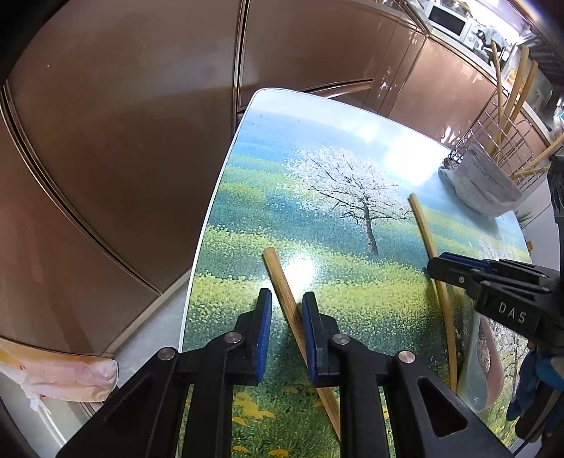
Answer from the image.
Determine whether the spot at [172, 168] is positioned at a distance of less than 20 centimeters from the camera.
No.

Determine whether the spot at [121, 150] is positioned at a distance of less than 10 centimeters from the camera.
No.

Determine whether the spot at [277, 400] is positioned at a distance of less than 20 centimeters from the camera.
Yes.

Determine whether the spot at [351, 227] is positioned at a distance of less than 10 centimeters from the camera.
No.

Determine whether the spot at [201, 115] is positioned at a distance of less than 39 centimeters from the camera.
Yes.

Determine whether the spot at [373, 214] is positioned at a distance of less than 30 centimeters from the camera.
Yes.

